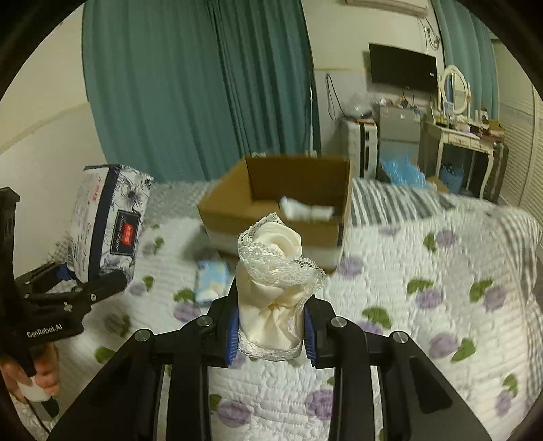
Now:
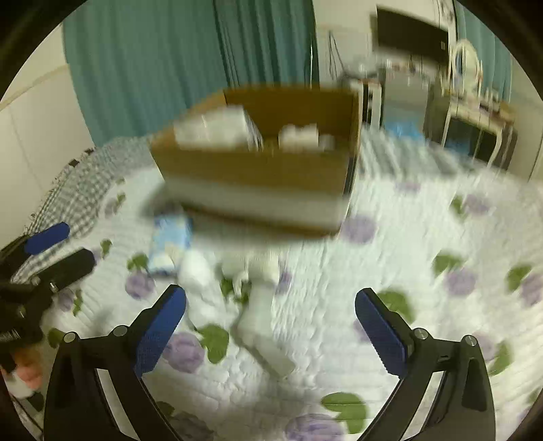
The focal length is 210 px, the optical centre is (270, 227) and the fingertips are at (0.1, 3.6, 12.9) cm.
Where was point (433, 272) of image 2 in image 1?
[407, 293]
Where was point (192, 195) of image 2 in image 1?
[229, 246]
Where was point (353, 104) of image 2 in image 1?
[346, 172]
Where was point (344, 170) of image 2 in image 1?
[336, 232]
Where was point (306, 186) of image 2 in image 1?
[312, 242]
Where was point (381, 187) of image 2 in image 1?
[368, 233]
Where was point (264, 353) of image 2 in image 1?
[289, 350]
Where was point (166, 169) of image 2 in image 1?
[210, 226]
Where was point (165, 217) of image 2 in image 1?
[207, 261]
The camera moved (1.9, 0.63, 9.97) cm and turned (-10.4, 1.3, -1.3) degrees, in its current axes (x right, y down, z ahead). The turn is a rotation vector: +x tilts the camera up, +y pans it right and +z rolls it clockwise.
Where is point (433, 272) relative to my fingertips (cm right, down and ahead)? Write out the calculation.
In image 1: (407, 293)
Lens distortion: too large to triangulate
Depth ≈ 17.7 cm
Right of the camera ≈ 18.1 cm
Down from the camera ≈ 5.0 cm
Offset = (right, down, depth) − fingertips = (18.1, 5.0, 17.7) − (0.1, 3.6, 12.9) = (18.0, 1.4, 4.8) cm
Between the fingers? no
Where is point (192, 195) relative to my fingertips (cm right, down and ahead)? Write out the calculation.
In image 1: (229, 246)
Lens distortion: too large to triangulate
Depth ≈ 23.4 cm
Right of the camera ≈ -9.3 cm
Down from the camera ≈ -3.8 cm
Offset = (right, down, depth) − fingertips = (-9.3, -3.8, 23.4) − (0.1, 3.6, 12.9) = (-9.4, -7.4, 10.5) cm
Between the fingers? no
